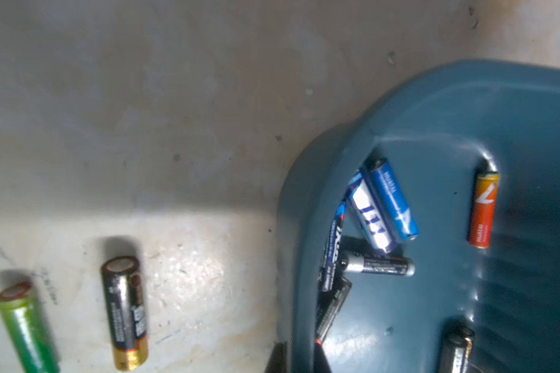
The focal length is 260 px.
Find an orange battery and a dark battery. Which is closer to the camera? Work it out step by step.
Orange battery: at (485, 185), depth ≈ 15.5 cm
Dark battery: at (120, 270), depth ≈ 10.4 cm
Depths: 10.4 < 15.5
Answer: dark battery
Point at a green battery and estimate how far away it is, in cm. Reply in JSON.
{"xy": [16, 304], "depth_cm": 9.7}
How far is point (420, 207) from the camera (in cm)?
15.3
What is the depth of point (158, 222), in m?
0.114
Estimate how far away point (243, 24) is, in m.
0.101
